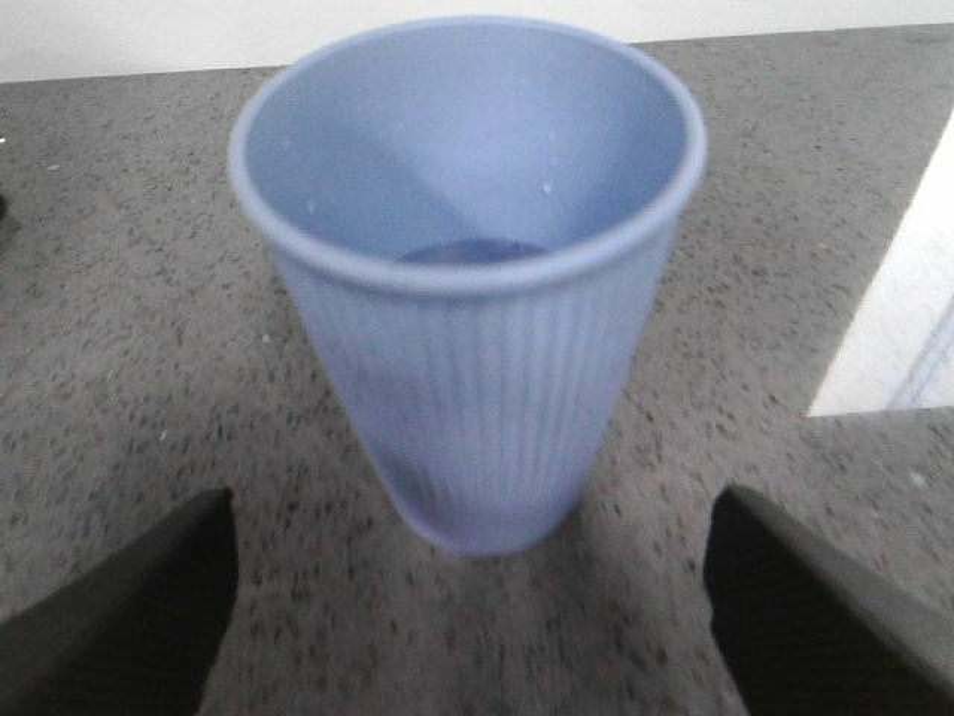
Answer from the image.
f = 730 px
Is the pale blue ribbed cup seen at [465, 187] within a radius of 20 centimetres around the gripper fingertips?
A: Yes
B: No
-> A
